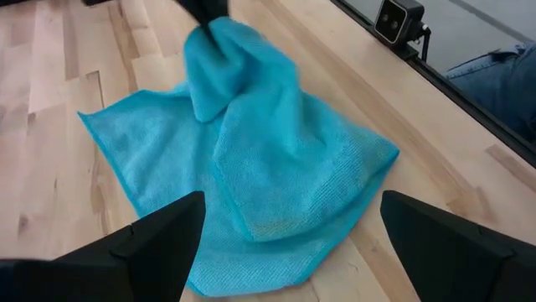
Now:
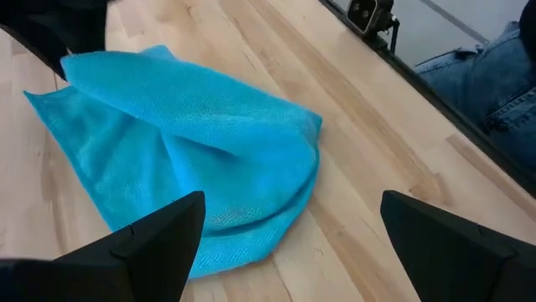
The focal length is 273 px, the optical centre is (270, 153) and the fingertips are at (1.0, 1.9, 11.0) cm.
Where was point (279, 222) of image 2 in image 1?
[316, 248]
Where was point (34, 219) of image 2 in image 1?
[84, 231]
